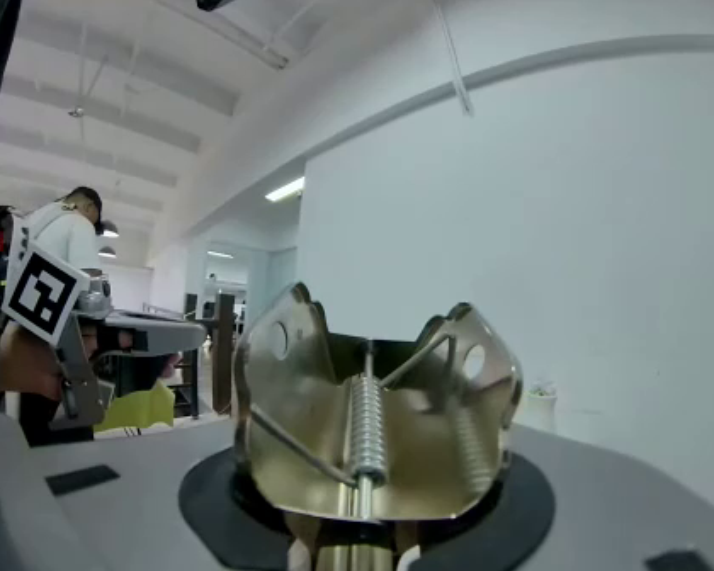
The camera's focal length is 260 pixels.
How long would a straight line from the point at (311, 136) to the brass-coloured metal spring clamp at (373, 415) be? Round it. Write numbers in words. One hundred sixty-nine centimetres.
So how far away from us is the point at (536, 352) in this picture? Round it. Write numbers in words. Sixty-six centimetres.
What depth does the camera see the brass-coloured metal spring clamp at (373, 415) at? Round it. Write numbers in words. Eight centimetres.
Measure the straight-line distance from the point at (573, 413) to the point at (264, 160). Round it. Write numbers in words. Two hundred twenty-nine centimetres.
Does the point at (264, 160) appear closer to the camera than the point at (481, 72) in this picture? No.
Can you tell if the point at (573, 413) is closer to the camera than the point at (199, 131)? Yes.
